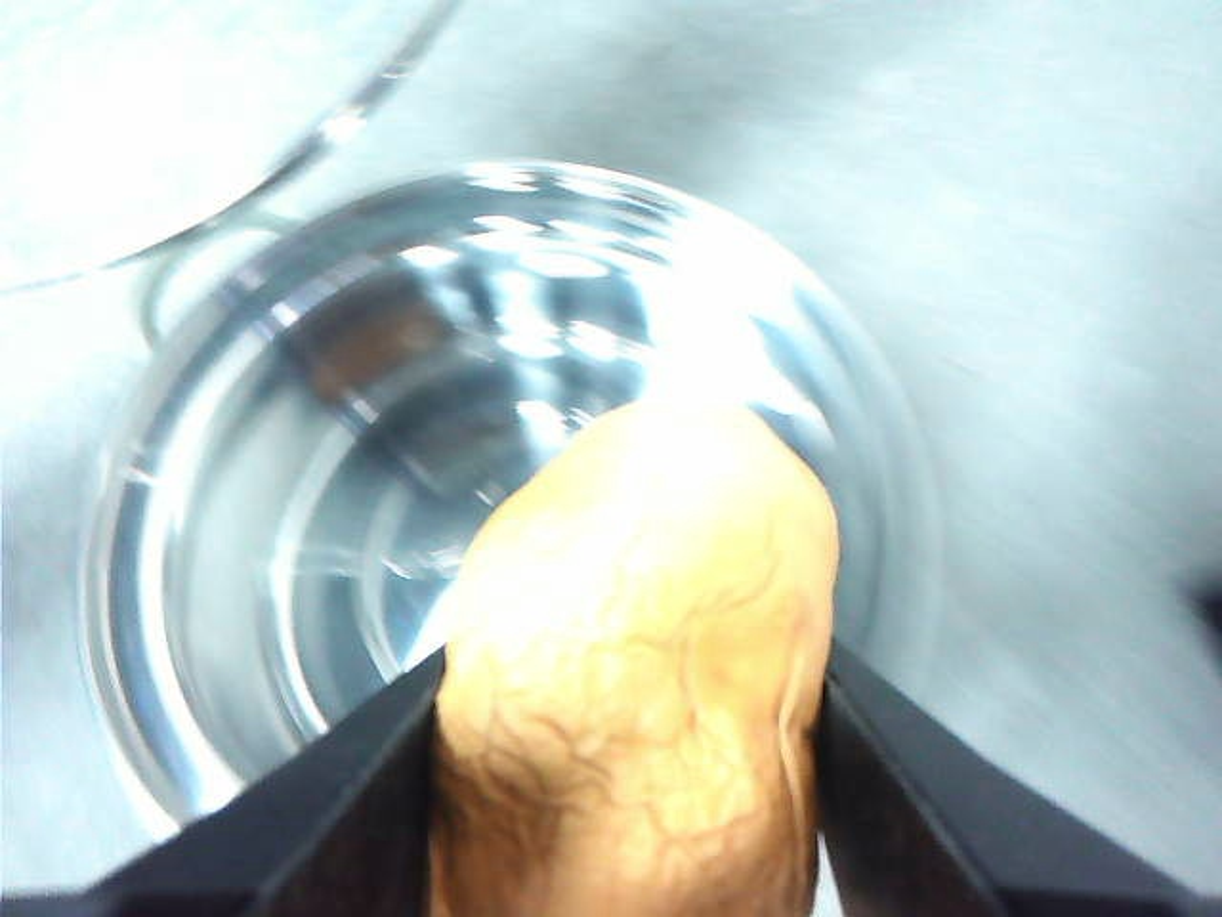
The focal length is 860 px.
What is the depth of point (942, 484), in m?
0.395
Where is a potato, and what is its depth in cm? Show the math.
Pixel: (638, 602)
Endpoints: (446, 652), (822, 676)
Span in pixels = √((822 − 446)² + (676 − 652)²) = 377 px
Actual span ≈ 4.3 cm
Distance from the camera = focal length × actual span ÷ span in pixels = 860 × 4.3 ÷ 377 = 9.8 cm
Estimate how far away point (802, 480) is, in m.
0.108
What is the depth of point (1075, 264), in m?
0.427
